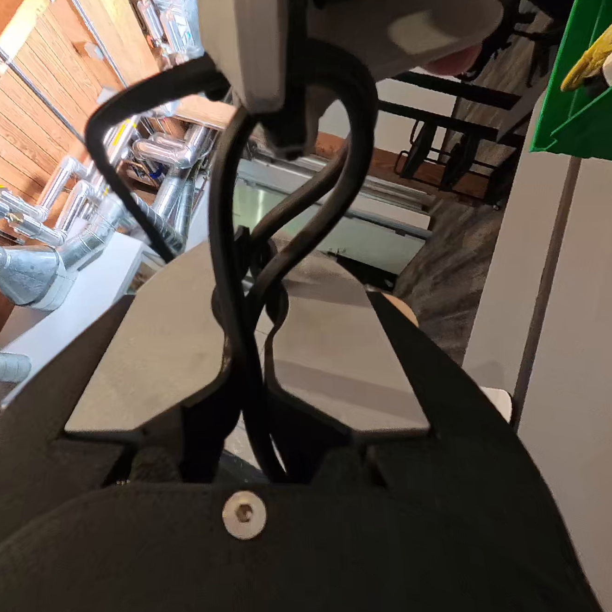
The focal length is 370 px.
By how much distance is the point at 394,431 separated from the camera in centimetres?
7.0

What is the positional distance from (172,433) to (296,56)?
0.070 m

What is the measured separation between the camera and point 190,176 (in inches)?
148.51

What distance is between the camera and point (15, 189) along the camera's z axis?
257.0cm

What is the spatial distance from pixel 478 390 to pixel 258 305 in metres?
0.049

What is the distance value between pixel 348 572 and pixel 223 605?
15 mm

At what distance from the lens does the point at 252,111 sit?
5.6 cm

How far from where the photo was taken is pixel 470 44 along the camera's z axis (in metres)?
0.084

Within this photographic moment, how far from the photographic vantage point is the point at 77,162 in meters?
2.546

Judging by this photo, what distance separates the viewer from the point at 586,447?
1.206 feet

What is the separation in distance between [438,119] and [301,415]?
2.139 m

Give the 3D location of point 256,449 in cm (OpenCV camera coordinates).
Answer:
(-1.3, 3.5, 9.8)

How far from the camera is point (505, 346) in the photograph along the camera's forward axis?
0.542 metres

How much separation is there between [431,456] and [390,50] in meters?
0.085

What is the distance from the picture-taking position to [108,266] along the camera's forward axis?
279.5cm

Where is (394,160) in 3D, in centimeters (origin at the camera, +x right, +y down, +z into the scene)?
(69.3, -119.8, 299.4)

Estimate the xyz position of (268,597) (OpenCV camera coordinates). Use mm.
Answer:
(-5, 33, 47)
